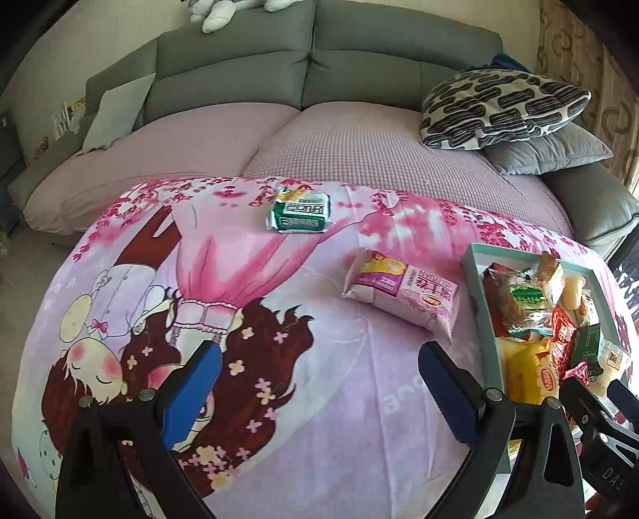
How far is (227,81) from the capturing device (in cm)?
66.1

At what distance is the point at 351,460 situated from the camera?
0.444 ft

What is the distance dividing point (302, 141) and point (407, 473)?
0.512 metres

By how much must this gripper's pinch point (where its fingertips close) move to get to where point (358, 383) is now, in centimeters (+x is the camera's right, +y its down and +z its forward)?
(3.1, 4.7, 4.1)

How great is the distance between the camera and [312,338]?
0.194m

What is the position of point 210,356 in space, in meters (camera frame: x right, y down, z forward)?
(-0.048, 0.037, 0.098)

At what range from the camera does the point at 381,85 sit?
24.60 inches

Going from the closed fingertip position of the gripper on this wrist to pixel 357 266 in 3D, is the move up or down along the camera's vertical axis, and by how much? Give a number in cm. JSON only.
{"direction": "up", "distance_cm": 4.3}

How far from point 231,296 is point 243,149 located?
0.404 meters

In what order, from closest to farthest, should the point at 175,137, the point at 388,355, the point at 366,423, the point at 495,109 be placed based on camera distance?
the point at 366,423
the point at 388,355
the point at 495,109
the point at 175,137

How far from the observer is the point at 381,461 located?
0.134 metres

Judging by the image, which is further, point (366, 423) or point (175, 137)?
point (175, 137)

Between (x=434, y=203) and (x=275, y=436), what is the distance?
33.0 centimetres

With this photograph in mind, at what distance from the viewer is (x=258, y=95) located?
69.5cm

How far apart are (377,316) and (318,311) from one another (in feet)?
0.170

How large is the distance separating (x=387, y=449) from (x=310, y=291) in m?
0.151

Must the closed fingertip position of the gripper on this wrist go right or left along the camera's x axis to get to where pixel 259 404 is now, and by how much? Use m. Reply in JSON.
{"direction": "left", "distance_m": 0.044}

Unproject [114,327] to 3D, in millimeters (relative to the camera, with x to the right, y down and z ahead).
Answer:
(-205, 52, 179)

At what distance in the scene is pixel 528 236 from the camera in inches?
10.67

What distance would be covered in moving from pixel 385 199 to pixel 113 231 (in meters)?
0.394

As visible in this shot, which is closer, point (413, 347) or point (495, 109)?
point (413, 347)

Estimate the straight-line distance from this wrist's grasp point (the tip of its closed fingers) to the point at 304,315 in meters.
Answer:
0.077

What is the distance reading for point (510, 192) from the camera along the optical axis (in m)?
0.344

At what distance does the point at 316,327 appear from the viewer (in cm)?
20.0

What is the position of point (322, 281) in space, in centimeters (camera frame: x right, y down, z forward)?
(0.4, 0.6, 23.0)

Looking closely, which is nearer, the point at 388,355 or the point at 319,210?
the point at 388,355

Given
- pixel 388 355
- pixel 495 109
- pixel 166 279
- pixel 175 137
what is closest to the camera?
pixel 388 355
